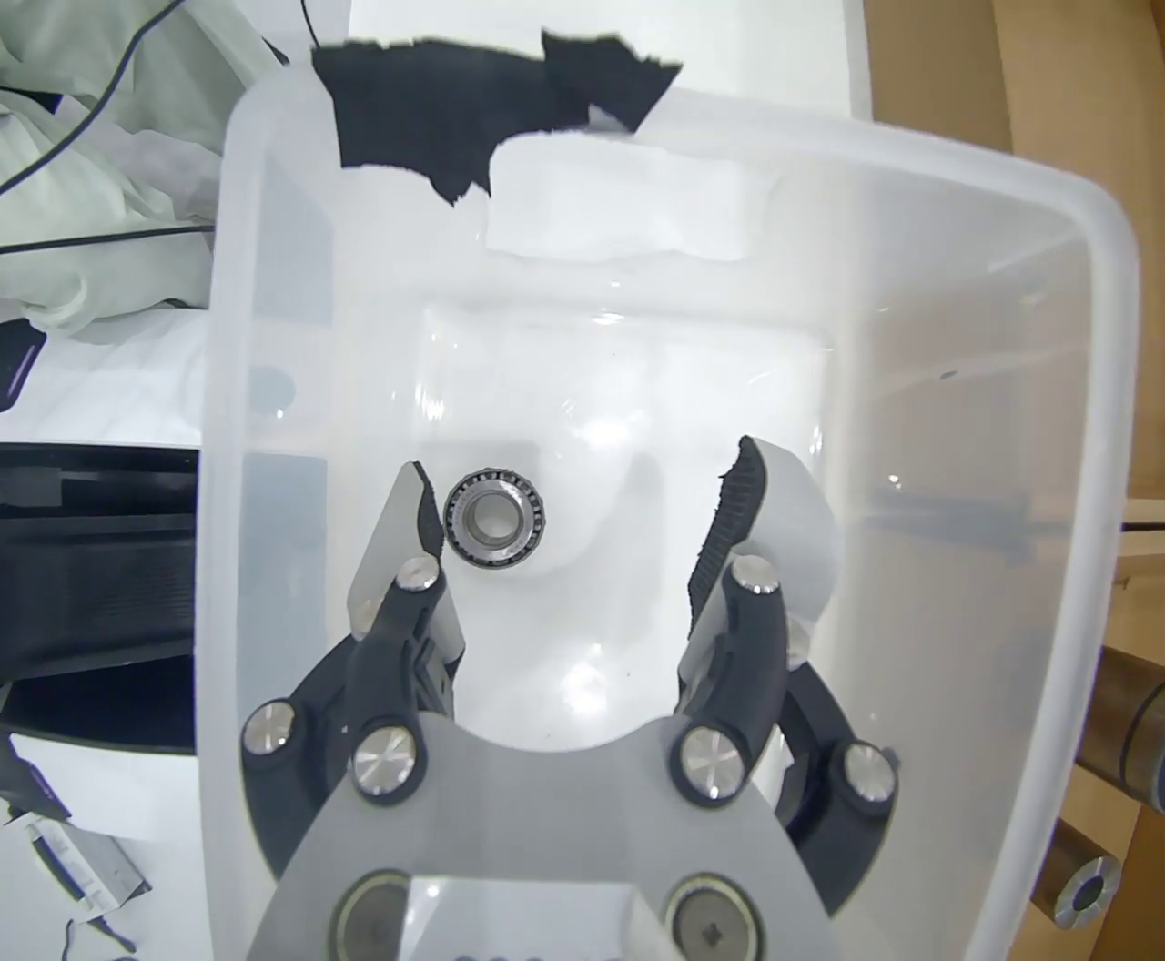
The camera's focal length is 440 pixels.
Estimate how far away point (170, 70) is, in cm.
33.7
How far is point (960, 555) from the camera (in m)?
0.132
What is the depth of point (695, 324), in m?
0.177
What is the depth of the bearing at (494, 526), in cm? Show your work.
Physical span ≈ 3.9 cm
Endpoints: (494, 470), (494, 569)
Span in the image = 569 − 470 = 99 px
Depth = focal length × physical span ÷ span in the image = 440 × 3.9 ÷ 99 = 17.3 cm
